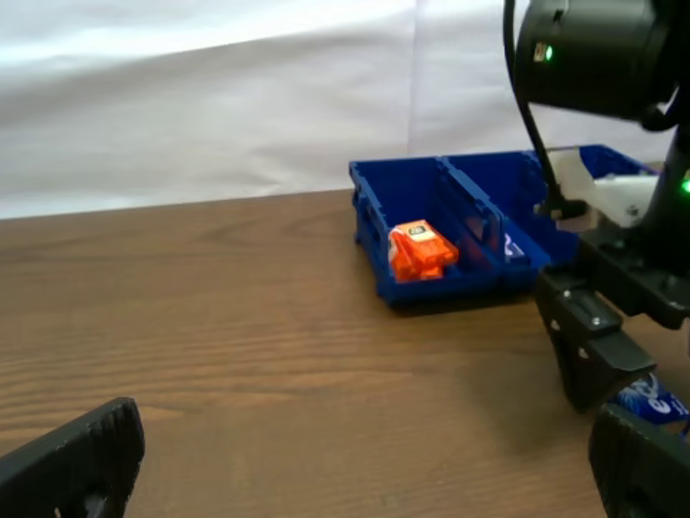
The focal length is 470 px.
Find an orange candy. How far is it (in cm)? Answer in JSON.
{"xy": [421, 252], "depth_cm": 40.8}
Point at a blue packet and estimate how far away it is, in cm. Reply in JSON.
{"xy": [643, 397], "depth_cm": 28.8}
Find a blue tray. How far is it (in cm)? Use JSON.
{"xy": [473, 193], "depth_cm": 41.0}
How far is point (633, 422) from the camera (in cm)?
8.2
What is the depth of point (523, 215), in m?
0.514
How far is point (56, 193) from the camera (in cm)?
55.7
